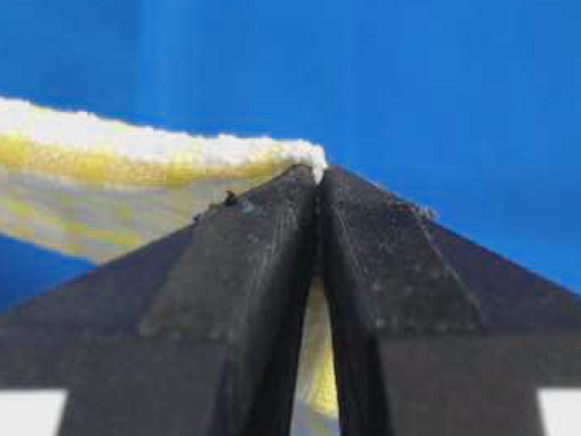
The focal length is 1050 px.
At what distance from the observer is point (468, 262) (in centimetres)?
10.2

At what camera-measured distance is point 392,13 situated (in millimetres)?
356

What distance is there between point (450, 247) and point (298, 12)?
25.2 centimetres

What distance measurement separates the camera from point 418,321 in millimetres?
85

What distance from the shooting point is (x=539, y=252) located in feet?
1.116

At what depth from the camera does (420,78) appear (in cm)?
35.0

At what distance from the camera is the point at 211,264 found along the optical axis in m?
0.102

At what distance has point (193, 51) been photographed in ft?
1.107

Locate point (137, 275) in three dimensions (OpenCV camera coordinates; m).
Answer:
(-0.014, 0.005, 0.098)

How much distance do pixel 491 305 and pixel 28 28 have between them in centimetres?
26.9

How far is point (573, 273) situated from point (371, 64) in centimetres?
9.5

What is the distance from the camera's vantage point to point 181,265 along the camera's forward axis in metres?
0.102

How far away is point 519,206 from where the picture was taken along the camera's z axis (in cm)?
34.4

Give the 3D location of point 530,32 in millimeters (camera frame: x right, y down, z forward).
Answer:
(84, -65, 364)

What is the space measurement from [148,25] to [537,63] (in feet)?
0.440

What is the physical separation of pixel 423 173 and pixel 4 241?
133 mm

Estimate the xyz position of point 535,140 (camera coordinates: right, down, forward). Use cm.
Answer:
(8.3, -2.6, 35.2)

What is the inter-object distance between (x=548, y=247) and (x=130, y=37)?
15.2 centimetres
